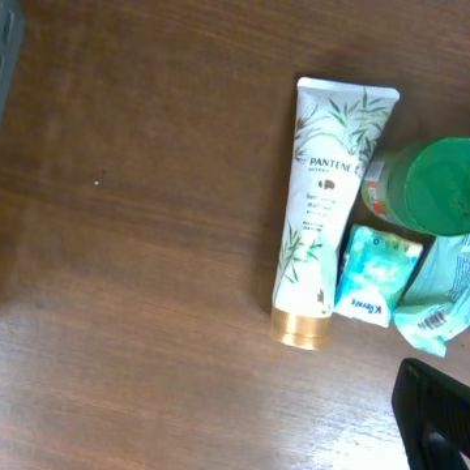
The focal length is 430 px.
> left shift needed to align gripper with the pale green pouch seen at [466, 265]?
No
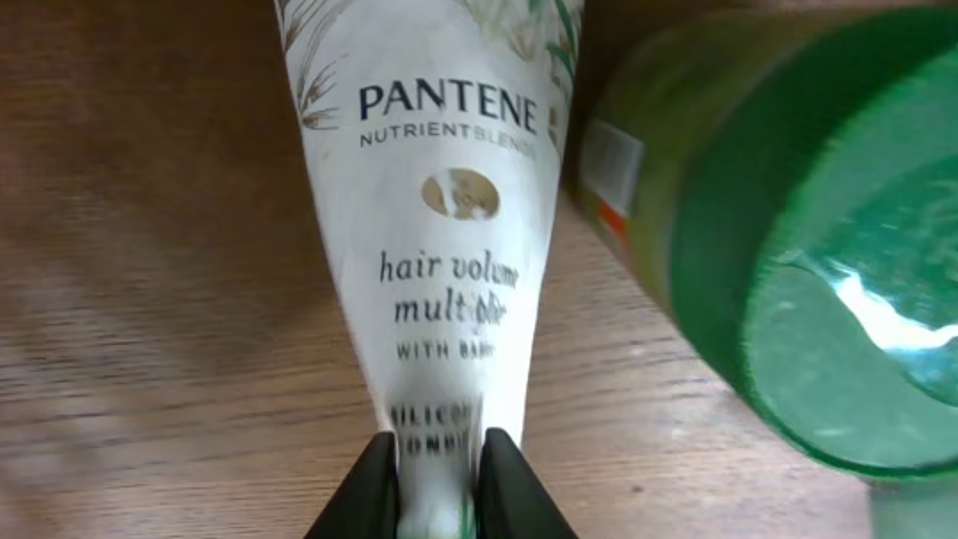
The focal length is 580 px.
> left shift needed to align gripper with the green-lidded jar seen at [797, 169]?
No
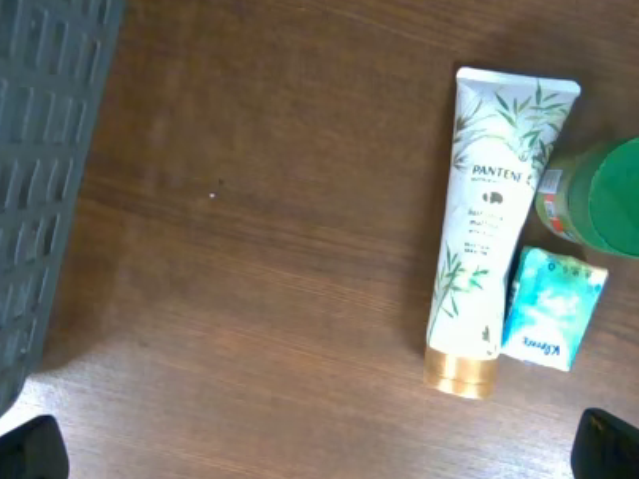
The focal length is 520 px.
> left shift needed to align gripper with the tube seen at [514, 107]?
No
